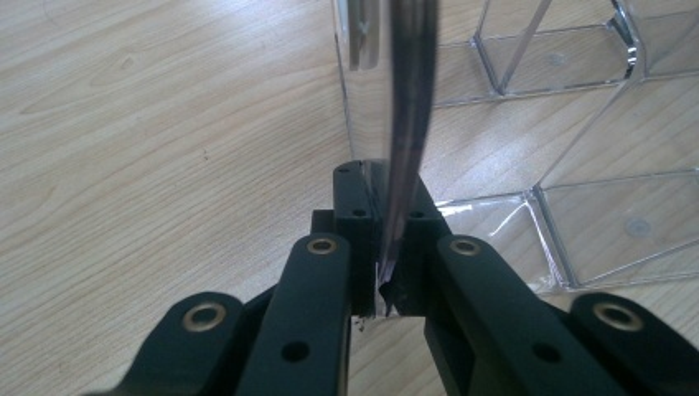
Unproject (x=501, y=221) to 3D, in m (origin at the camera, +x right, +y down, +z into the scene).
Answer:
(0.069, 0.011, 0.161)

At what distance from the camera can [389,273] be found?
0.282ft

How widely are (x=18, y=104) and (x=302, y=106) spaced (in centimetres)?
16.4

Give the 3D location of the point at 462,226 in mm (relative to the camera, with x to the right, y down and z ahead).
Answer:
(51, 13, 161)

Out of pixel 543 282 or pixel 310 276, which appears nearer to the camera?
pixel 310 276

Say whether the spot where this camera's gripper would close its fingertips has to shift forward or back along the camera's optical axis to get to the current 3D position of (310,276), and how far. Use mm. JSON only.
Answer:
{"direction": "back", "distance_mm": 38}

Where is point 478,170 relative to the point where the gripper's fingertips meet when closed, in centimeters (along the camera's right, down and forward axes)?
(5.7, -0.9, 6.4)

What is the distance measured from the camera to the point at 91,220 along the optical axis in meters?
0.17

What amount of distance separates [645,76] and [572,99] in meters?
0.04

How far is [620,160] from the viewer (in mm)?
171

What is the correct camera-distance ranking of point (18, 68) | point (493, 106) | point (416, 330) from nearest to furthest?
point (416, 330) → point (493, 106) → point (18, 68)

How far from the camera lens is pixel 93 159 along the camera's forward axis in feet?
0.61

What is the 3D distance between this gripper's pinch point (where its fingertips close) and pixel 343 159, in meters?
0.07

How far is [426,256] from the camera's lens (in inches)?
3.36

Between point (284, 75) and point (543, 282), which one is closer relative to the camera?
point (543, 282)

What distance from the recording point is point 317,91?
7.75 inches

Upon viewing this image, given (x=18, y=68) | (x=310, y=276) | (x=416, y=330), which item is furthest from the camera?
(x=18, y=68)

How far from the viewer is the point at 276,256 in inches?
6.26

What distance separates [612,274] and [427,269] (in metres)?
0.11

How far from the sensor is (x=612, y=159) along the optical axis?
0.562 ft

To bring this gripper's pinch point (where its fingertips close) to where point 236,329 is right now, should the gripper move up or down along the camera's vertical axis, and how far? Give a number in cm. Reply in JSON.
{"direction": "down", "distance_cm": 2.6}

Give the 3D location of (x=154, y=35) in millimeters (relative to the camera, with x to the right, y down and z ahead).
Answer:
(-122, -102, 222)

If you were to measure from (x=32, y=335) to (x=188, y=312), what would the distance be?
0.14 meters

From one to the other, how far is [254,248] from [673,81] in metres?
0.23

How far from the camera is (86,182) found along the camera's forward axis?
180 mm

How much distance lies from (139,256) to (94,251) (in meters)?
0.02

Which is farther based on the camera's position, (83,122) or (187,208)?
(83,122)
